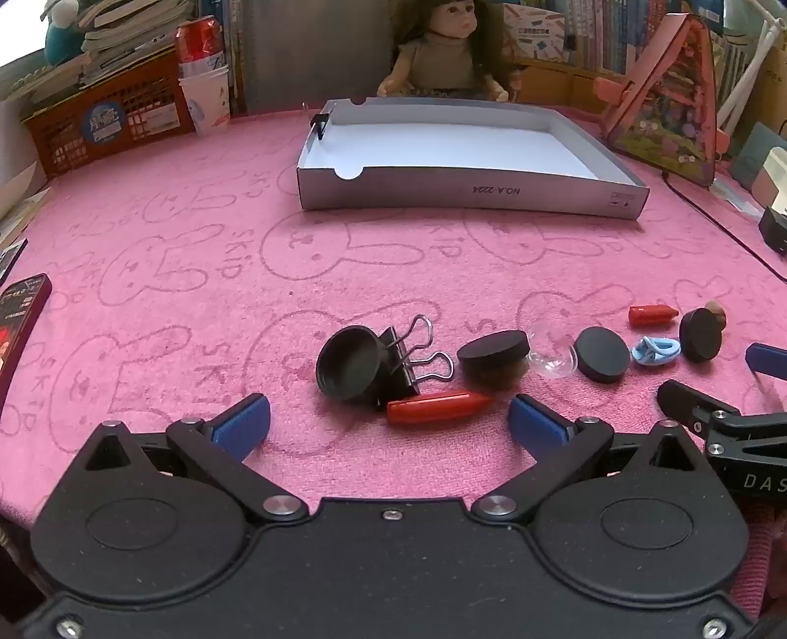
How far off is the black disc @ (493, 350) from the black cap @ (348, 363)? [cm]

6.4

Could you tell me the width of the red cylinder? [cm]

1.3

Depth of the black cap from the viewer? [cm]

16.0

